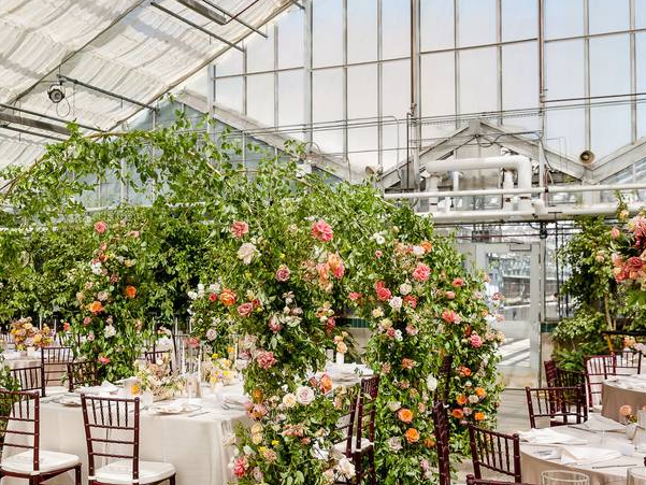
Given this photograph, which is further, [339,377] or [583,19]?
[583,19]

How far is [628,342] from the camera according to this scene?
23.3 ft

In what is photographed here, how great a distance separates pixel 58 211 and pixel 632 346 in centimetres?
527

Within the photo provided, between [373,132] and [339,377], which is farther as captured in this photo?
[373,132]

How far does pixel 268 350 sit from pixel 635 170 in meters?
10.1

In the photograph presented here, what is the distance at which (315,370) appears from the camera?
4.53 m

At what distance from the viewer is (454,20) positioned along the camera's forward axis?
46.9 feet

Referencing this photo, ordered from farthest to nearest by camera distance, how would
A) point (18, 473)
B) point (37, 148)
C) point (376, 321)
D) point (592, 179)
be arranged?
1. point (37, 148)
2. point (592, 179)
3. point (376, 321)
4. point (18, 473)

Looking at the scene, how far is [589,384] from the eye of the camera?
6.52m

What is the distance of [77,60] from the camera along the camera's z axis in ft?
44.9

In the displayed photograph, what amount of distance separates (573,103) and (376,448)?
902cm

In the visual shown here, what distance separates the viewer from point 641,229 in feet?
12.7

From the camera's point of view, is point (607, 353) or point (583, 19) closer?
point (607, 353)

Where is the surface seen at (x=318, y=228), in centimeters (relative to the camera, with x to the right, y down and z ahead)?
(-3, -8, 433)

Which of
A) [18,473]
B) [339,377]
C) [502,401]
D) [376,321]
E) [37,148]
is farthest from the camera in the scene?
[37,148]

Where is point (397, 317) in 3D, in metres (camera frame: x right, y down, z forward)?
(0.56, 0.57, 6.02)

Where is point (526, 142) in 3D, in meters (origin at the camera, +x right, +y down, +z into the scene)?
(3.38, -1.67, 13.58)

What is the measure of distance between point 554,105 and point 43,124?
859cm

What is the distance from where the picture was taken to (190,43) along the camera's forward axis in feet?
49.0

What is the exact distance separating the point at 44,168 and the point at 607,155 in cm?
1018

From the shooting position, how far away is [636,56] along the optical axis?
42.8ft

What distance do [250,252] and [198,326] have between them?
3.67ft

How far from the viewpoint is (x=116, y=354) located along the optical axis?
6.81 metres
